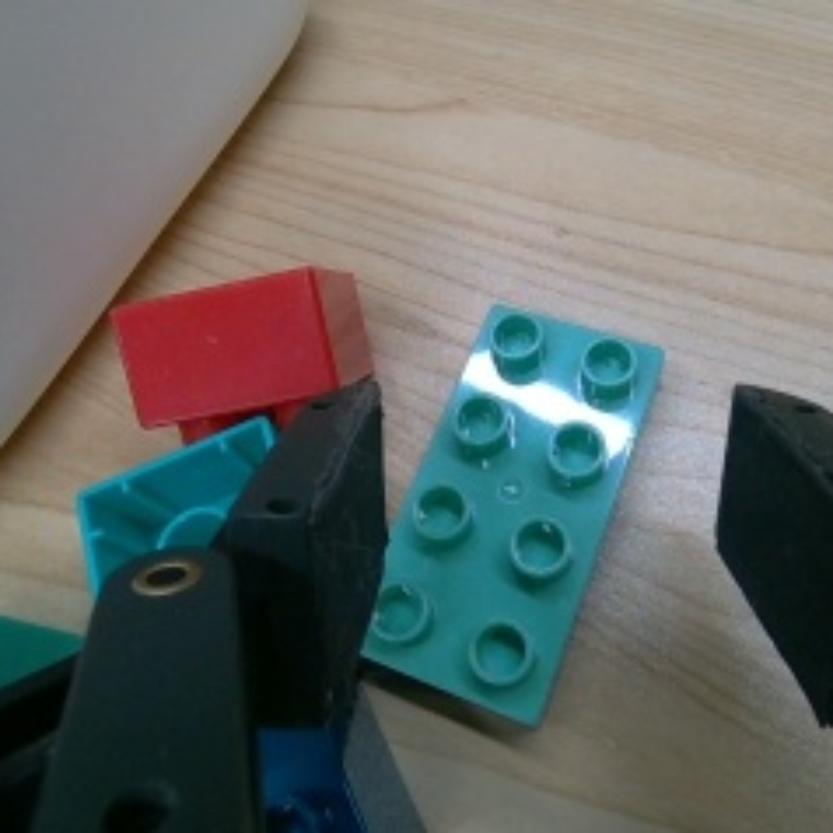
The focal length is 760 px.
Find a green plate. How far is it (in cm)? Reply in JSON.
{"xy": [516, 509], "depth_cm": 11.9}
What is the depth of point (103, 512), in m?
0.116
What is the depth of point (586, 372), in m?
0.123
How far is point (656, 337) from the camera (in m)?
0.139
